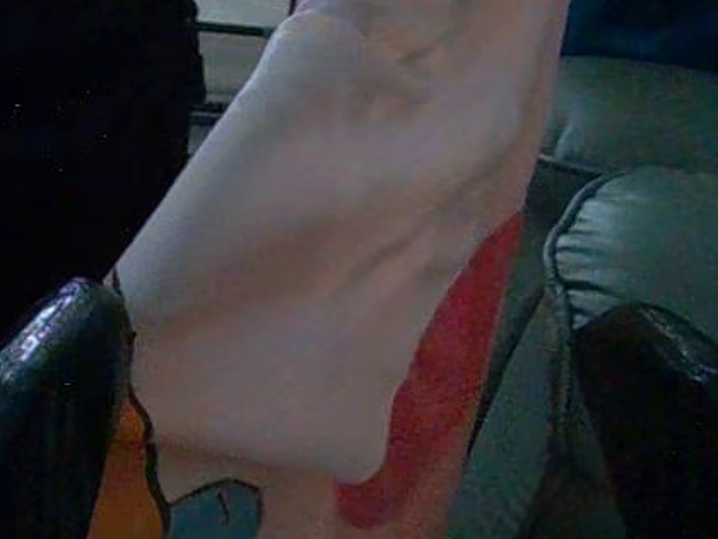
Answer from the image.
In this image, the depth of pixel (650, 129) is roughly 49.9cm.
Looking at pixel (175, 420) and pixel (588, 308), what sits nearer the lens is pixel (175, 420).
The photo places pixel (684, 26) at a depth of 62.5cm.
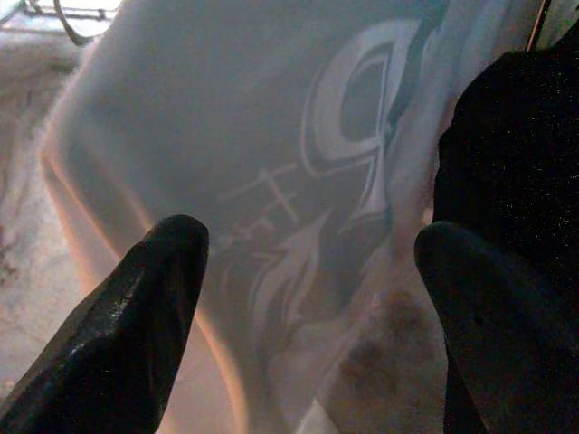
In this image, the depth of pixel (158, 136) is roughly 10.0cm.
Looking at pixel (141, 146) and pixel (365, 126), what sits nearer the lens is pixel (141, 146).
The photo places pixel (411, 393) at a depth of 64.3cm.
